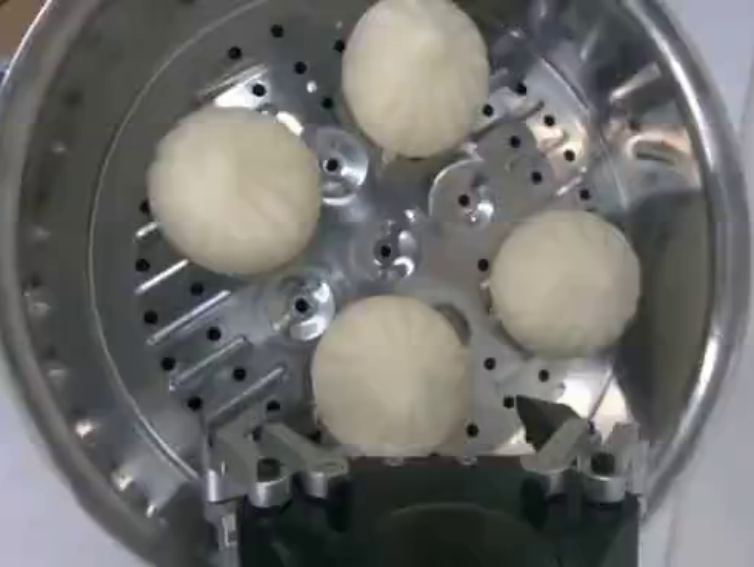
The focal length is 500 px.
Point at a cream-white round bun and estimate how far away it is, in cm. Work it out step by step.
Pixel: (234, 191)
Edges: (174, 129), (298, 253)
Size in pixels = √((298 - 174)² + (253 - 129)²) = 175 px
Actual size ≈ 7.2 cm
Distance = focal length × actual size / size in pixels = 500 × 7.2 / 175 = 20.6 cm
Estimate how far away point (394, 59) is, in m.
0.221
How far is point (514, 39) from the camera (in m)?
0.266
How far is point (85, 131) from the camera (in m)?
0.214
